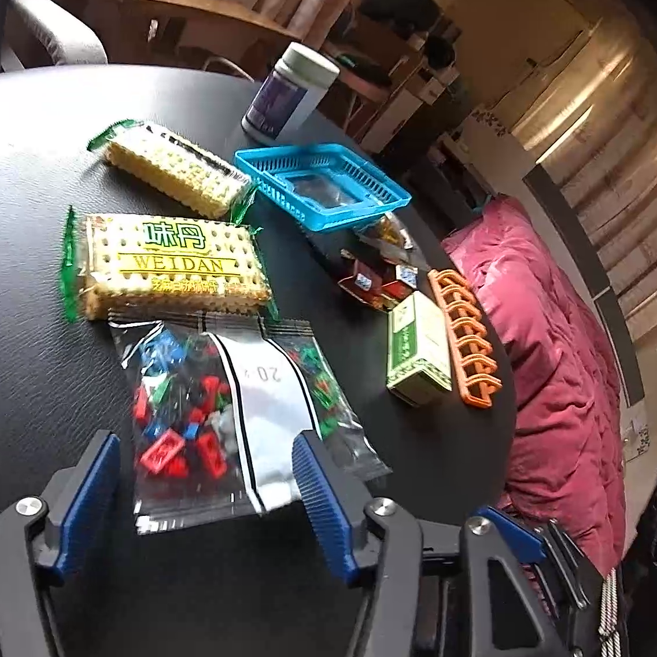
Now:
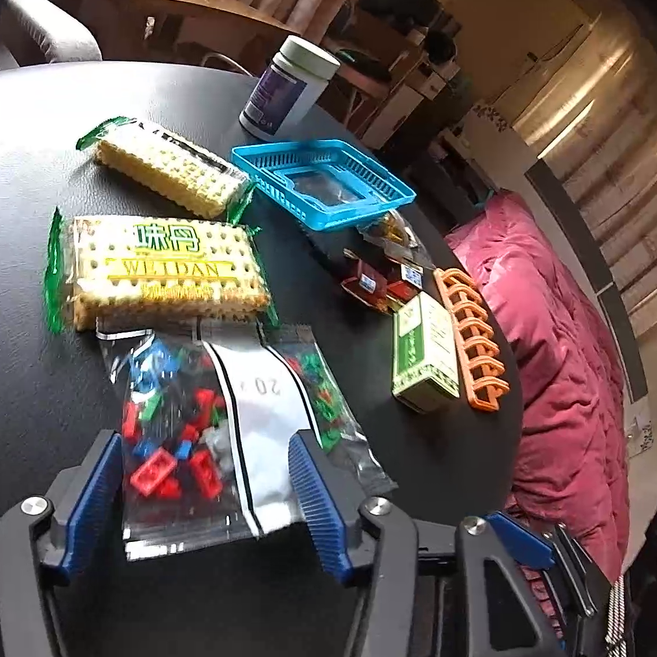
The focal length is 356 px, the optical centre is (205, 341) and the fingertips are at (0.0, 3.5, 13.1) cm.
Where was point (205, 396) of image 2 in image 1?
[211, 382]
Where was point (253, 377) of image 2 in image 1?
[255, 366]
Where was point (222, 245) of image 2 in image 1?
[226, 243]
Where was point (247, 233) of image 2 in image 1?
[250, 233]
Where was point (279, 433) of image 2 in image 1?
[280, 418]
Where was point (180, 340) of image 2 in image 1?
[187, 330]
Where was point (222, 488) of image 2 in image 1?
[226, 468]
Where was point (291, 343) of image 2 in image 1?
[290, 336]
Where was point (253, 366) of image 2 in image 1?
[255, 355]
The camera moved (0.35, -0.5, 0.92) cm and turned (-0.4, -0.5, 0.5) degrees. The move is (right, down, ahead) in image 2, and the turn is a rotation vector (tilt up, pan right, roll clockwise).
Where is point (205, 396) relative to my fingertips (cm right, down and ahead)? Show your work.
Same point in image 1: (211, 382)
Lens distortion: small
Without the rotation = (211, 382) rotated by (0.4, 0.5, -0.5) degrees = (214, 379)
Disparity in y = 379 - 396 = -17 px
Pixels from centre = 379 - 341 = 38 px
Depth = (focal length * move down - pixels from centre * move ahead) / disparity = (356 * (-0.5) - 38 * 0.92) / (-17) = (-178 - 34.96) / (-17) = -212.96 / (-17) = 12.5 cm
Right of the camera = (x - centre x) * depth / focal length = (205 - 205) * 12.5 / 356 = 0.0 cm
Down from the camera = (y - centre y) * depth / focal length = (396 - 341) * 12.5 / 356 = 1.9 cm
From the fingertips = (right, down, depth) - fingertips = (0.0, 1.9, 12.5) - (0.0, 3.5, 13.1) = (0.0, -1.6, -0.6) cm
Between the fingers? maybe
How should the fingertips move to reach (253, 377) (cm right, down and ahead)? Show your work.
Same point in image 1: (255, 366)
Lens distortion: small
Without the rotation = (255, 366) rotated by (0.4, 0.5, -0.5) degrees = (258, 363)
Disparity in y = 363 - 377 = -14 px
Pixels from centre = 363 - 341 = 22 px
Depth = (focal length * move down - pixels from centre * move ahead) / disparity = (356 * (-0.5) - 22 * 0.92) / (-14) = (-178 - 20.24) / (-14) = -198.24 / (-14) = 14.2 cm
Right of the camera = (x - centre x) * depth / focal length = (253 - 205) * 14.2 / 356 = 1.9 cm
Down from the camera = (y - centre y) * depth / focal length = (377 - 341) * 14.2 / 356 = 1.4 cm
From the fingertips = (right, down, depth) - fingertips = (1.9, 1.4, 14.2) - (0.0, 3.5, 13.1) = (1.9, -2.1, 1.1) cm
Between the fingers? no
